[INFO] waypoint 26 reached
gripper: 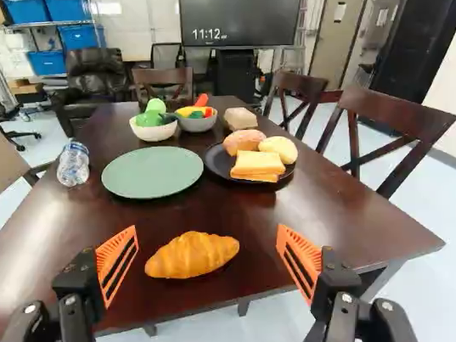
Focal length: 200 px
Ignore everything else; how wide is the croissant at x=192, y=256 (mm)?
65
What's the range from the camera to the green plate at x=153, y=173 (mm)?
528
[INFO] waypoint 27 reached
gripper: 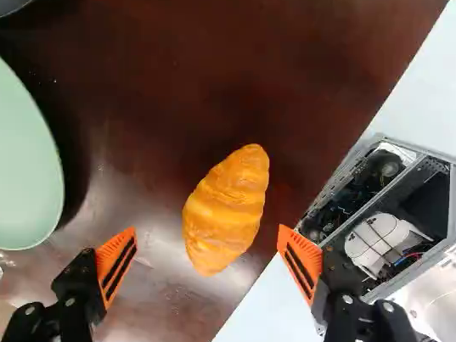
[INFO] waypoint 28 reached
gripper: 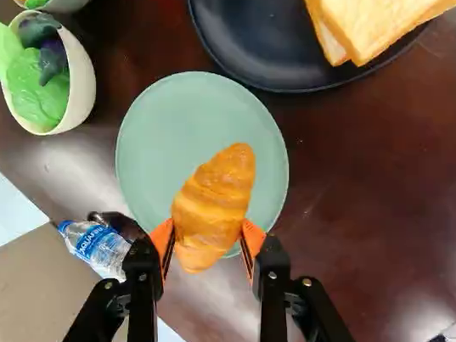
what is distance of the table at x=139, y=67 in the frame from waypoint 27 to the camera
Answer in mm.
167
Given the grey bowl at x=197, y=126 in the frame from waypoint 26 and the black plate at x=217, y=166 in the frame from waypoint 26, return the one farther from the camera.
grey bowl
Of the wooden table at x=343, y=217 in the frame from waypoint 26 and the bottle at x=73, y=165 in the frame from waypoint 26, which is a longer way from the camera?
bottle
